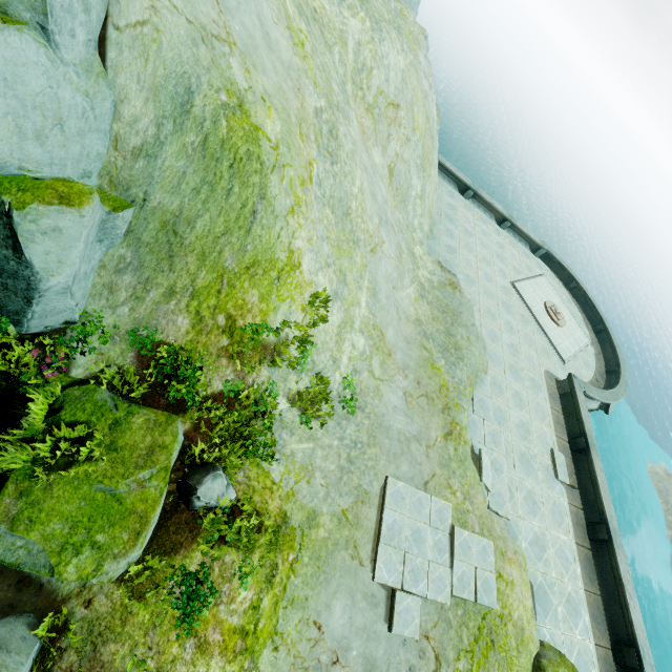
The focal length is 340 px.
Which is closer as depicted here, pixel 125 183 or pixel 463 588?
pixel 125 183

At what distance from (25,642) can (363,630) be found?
6.06 metres

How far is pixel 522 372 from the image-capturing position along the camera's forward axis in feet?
55.1

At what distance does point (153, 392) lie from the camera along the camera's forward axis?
21.9 feet

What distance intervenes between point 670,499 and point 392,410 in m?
52.1

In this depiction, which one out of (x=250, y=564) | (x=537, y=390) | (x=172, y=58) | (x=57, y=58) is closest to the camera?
(x=57, y=58)

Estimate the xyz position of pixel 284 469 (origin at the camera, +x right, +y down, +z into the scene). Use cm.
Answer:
(-118, 304, 762)

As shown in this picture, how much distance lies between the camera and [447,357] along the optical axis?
1324cm

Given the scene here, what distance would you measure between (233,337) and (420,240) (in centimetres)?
1250

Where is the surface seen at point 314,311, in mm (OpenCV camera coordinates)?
(-545, -625, 8508)

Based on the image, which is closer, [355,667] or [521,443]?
[355,667]

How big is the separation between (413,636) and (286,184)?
33.8 ft

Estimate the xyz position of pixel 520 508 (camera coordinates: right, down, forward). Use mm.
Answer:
(6770, 6345, 12344)

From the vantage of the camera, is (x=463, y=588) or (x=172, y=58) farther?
(x=463, y=588)

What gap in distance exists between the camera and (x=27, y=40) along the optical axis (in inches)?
140

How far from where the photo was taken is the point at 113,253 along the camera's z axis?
5.97 metres

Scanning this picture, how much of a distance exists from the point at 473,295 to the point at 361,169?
10229 millimetres

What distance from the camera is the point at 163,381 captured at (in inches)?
264

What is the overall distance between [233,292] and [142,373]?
2.39 meters

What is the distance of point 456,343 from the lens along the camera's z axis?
13969mm

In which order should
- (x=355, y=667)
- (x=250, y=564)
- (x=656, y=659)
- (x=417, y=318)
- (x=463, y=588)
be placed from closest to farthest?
(x=250, y=564)
(x=355, y=667)
(x=463, y=588)
(x=417, y=318)
(x=656, y=659)

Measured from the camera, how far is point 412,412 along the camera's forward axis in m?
10.9

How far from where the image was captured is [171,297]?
6445mm
